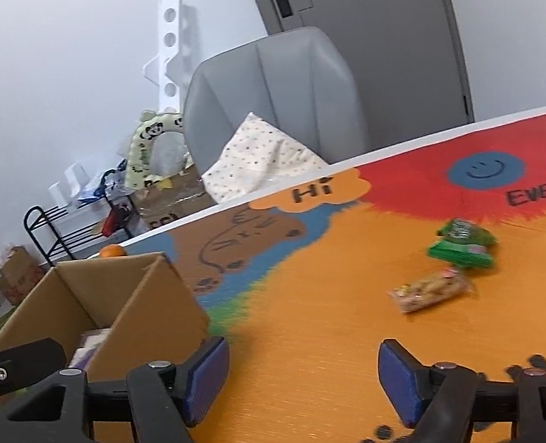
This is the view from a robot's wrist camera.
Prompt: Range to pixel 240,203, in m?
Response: ~0.59 meters

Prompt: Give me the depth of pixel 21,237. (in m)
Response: ~2.33 meters

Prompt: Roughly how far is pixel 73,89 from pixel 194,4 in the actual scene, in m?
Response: ~0.76 meters

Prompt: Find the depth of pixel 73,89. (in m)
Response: ~1.89 meters

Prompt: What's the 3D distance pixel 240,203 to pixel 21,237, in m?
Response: ~2.36 meters

